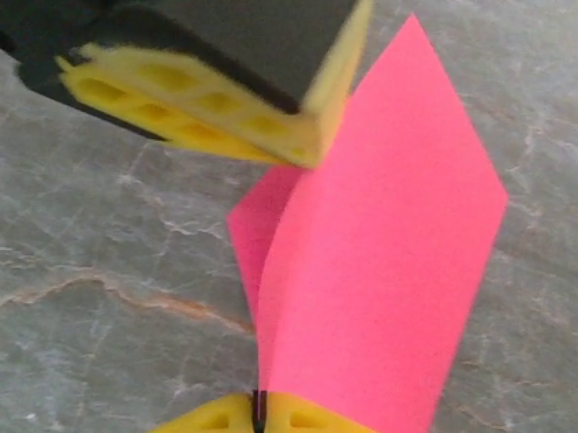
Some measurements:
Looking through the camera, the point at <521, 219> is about 9.7 inches away.
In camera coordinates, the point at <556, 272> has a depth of 9.2 inches.
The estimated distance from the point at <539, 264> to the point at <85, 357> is 7.3 inches.
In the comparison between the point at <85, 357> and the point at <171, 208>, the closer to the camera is the point at <85, 357>.
